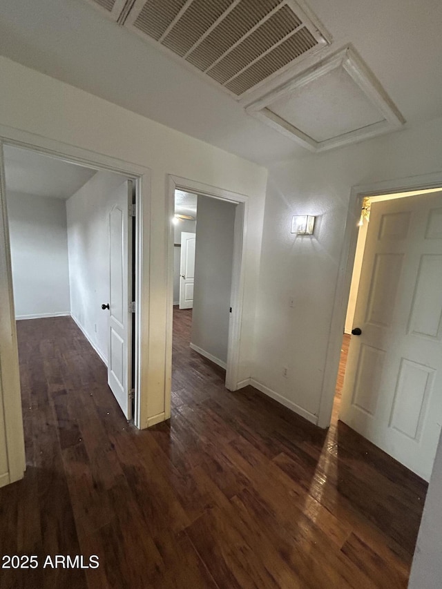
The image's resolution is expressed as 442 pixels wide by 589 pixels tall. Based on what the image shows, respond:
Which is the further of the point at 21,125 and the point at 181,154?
the point at 181,154

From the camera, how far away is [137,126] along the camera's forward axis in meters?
1.66

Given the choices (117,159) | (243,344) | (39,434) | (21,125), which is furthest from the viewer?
(243,344)

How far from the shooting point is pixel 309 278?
2.22m

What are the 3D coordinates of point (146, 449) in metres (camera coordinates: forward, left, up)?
(1.85, 0.58, -1.20)

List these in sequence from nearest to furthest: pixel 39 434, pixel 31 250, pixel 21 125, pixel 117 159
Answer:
pixel 21 125
pixel 117 159
pixel 39 434
pixel 31 250

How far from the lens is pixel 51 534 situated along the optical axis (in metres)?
1.26

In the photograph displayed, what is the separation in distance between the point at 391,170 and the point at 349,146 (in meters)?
0.41

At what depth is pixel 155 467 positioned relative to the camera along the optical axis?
1.70 metres

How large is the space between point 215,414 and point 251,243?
1757mm

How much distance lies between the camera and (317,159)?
6.94 feet

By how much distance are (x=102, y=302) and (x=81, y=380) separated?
98 centimetres

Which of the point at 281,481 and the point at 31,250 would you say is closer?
the point at 281,481

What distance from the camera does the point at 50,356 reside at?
129 inches

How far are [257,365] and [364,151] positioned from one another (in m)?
2.25

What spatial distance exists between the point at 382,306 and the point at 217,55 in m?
1.98

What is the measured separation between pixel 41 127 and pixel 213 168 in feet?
3.98

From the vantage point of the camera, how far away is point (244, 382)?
2.82m

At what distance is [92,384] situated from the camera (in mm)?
2670

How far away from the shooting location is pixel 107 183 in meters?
2.64

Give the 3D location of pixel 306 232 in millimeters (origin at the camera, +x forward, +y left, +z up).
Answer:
(2158, -771, 562)

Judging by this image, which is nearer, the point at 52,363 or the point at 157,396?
the point at 157,396

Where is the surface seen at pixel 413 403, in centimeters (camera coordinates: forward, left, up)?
(178, -143, -81)
